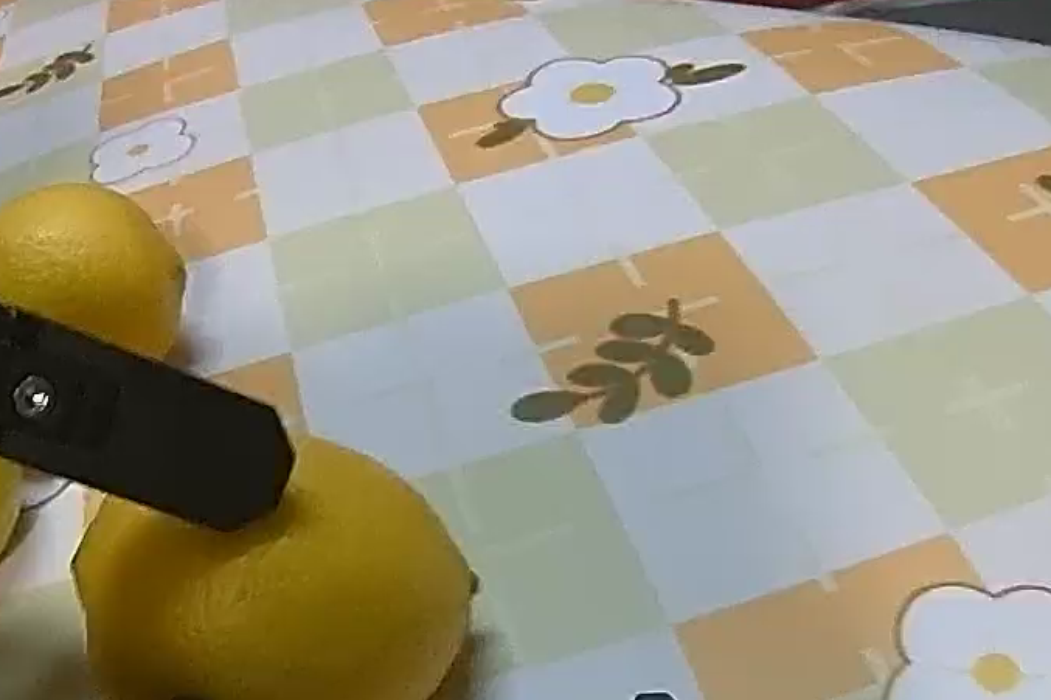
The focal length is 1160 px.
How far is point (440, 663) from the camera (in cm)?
17.7
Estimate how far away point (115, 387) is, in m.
0.142
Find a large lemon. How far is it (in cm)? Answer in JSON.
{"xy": [322, 620], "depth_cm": 16.3}
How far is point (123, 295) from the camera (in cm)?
25.6
